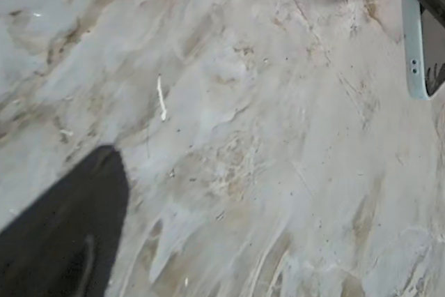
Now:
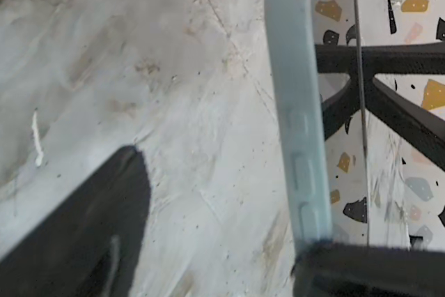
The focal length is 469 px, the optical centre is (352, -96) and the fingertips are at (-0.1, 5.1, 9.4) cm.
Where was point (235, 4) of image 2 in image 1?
[315, 0]
